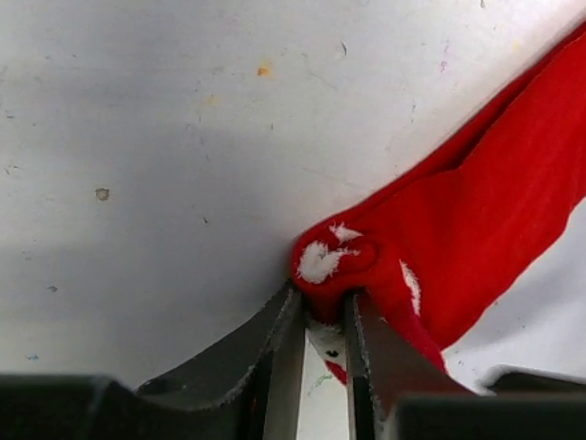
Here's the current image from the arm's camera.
The red sock at pixel (x=441, y=239), left or right of the fingertips, and how much? right: 3.6 centimeters
Let me know the depth of the red sock at pixel (x=441, y=239). 16.8 centimeters
